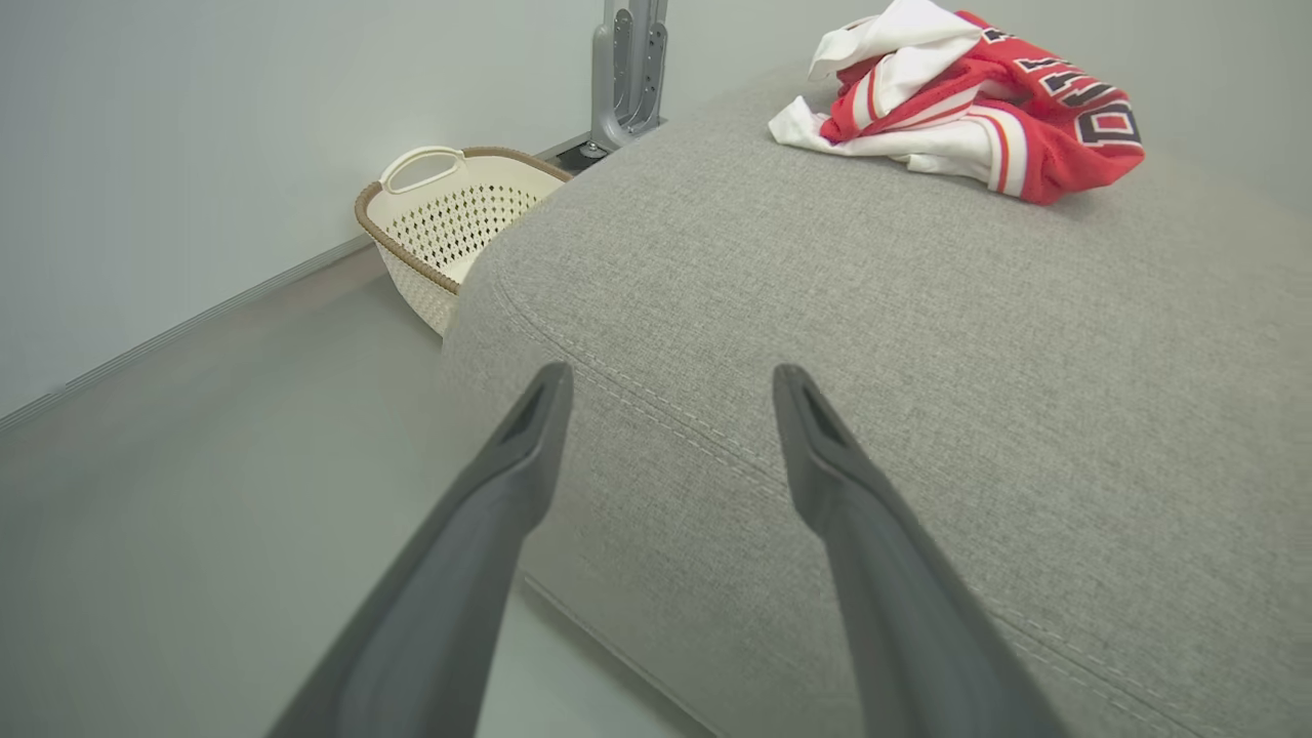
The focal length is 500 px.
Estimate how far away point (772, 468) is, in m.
0.185
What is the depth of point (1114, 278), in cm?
23.6
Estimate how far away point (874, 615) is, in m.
0.061
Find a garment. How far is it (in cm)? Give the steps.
Position in the image: (964, 104)
Edges: (813, 62), (1139, 138)
Size in the image = sqrt((1139 - 813)^2 + (138 - 62)^2) = 335 px
True size ≈ 18.3 cm
Distance from the camera = focal length * true size / size in the image = 500 * 18.3 / 335 = 27.3 cm
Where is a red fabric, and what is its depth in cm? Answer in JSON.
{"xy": [1081, 145], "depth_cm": 25.1}
